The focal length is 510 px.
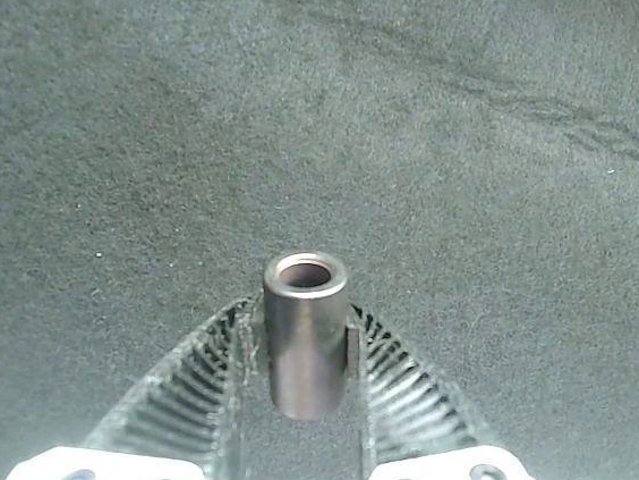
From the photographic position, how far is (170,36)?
0.17m

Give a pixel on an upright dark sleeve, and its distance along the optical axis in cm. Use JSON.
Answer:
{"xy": [305, 297], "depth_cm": 11.1}

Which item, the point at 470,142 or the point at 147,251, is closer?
the point at 147,251

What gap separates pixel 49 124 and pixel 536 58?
18.6cm

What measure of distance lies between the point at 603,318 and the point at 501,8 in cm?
13.5

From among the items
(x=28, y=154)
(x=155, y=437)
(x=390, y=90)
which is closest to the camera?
(x=155, y=437)

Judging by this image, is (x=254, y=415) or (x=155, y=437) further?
(x=254, y=415)

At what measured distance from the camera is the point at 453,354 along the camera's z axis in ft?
0.65

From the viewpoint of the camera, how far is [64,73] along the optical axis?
0.527 ft

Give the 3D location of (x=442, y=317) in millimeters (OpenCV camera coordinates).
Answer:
(47, 29, 197)

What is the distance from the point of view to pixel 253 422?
177 mm

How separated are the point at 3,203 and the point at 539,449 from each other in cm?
21.2

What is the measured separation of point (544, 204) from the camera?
0.21 meters

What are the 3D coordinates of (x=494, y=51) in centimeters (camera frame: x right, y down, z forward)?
(7.0, -7.6, 20.8)

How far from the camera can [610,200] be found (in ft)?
0.73

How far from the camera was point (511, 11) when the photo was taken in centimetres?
21.1

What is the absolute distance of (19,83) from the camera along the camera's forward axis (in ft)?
0.51

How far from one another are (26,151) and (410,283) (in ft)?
0.45
